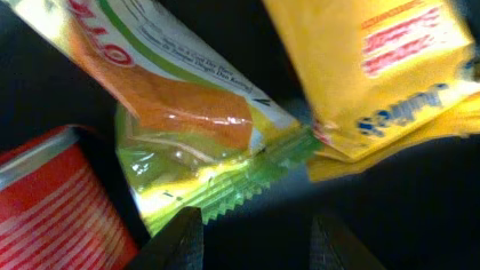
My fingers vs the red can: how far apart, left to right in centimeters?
left: 5.0 cm
